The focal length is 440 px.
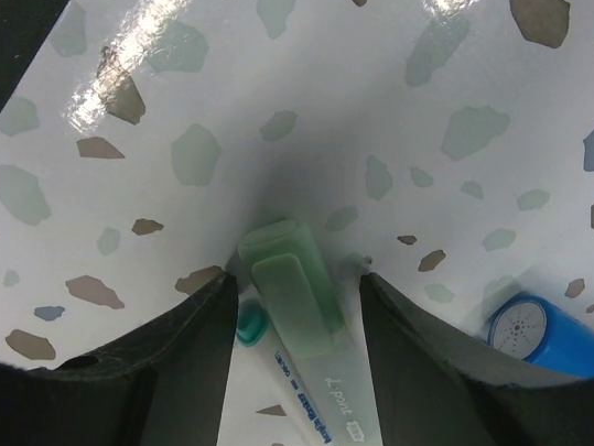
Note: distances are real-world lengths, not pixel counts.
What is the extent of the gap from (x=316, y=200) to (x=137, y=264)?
0.216ft

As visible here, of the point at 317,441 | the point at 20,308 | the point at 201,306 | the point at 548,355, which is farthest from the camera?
the point at 317,441

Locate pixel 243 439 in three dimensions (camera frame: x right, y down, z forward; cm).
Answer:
(-2.4, 9.7, 19.2)

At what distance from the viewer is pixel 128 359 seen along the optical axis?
76 millimetres

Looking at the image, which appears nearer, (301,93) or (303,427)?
(301,93)

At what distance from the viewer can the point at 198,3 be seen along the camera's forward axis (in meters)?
0.111

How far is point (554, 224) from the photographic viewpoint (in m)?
0.139

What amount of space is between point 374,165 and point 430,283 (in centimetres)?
4.9

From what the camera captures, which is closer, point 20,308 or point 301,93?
point 301,93

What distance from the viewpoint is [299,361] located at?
0.150m

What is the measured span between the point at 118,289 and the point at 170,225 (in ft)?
0.113

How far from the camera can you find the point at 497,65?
117mm

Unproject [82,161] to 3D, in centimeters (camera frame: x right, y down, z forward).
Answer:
(-6.5, -1.9, 13.2)

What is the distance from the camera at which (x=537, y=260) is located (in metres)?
0.146

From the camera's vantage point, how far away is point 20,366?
0.178m

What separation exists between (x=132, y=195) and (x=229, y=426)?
0.113 meters

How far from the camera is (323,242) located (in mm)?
144

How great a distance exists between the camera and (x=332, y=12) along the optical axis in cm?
11.2

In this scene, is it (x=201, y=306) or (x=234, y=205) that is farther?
(x=234, y=205)

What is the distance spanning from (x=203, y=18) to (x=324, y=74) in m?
0.035

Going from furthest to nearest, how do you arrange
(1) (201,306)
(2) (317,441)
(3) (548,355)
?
1. (2) (317,441)
2. (3) (548,355)
3. (1) (201,306)

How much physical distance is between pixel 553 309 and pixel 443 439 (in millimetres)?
96

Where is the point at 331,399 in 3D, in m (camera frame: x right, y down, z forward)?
(0.013, 0.066, 0.160)
